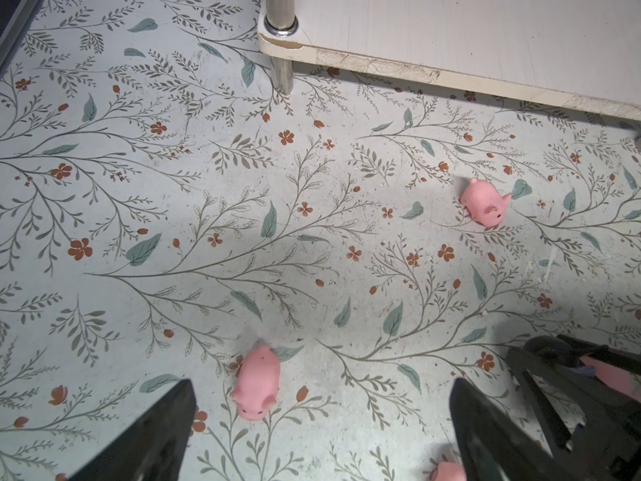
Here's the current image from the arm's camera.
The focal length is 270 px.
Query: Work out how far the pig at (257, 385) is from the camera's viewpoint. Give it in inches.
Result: Roughly 8 in from the viewpoint.
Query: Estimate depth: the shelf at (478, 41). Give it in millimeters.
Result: Somewhere near 266 mm.
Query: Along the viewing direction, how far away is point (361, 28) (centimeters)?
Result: Around 25 cm.
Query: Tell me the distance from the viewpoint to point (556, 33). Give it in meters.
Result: About 0.28 m from the camera.
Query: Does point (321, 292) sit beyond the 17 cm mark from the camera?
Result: Yes.
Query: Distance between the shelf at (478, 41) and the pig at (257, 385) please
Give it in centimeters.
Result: Around 35 cm.
